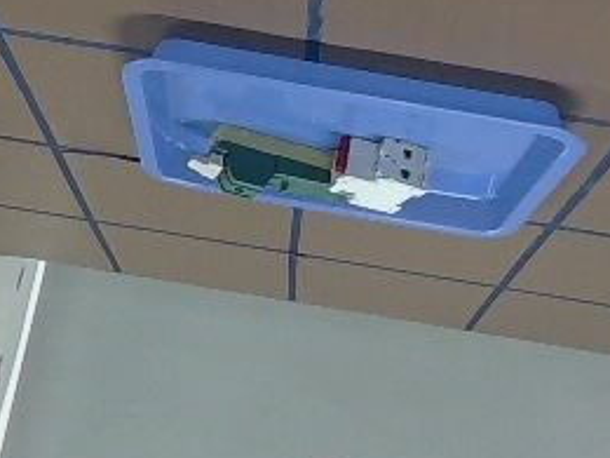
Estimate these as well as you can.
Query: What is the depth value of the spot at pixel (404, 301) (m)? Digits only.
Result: 1.38
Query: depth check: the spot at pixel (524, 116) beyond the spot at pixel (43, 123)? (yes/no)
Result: No
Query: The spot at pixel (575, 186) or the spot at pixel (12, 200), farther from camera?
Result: spot at pixel (12, 200)
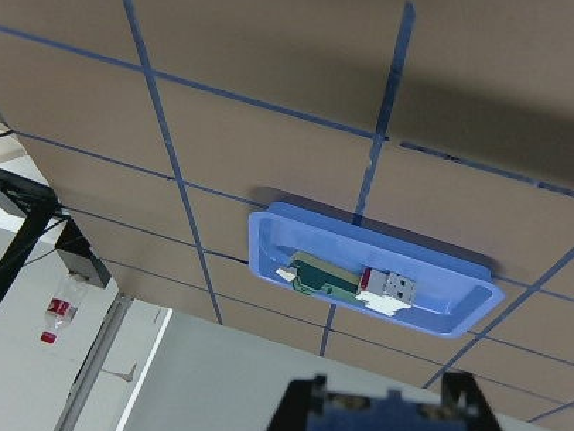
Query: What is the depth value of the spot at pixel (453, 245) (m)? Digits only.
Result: 0.79
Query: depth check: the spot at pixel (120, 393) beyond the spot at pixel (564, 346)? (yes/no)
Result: Yes
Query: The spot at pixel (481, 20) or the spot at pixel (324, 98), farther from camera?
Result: spot at pixel (324, 98)
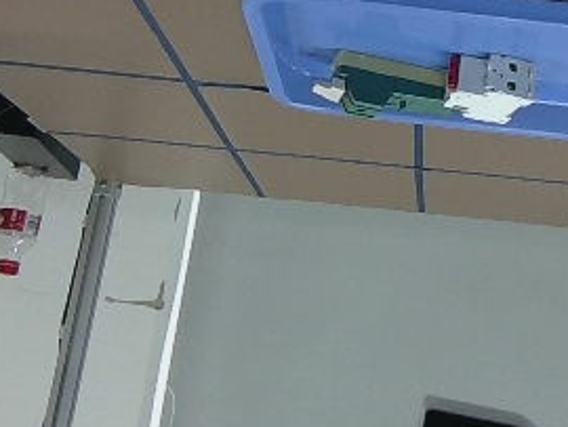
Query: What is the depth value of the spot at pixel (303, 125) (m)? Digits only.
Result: 1.11
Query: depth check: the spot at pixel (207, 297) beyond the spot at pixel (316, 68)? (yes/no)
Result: Yes
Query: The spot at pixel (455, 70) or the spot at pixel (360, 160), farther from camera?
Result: spot at pixel (360, 160)
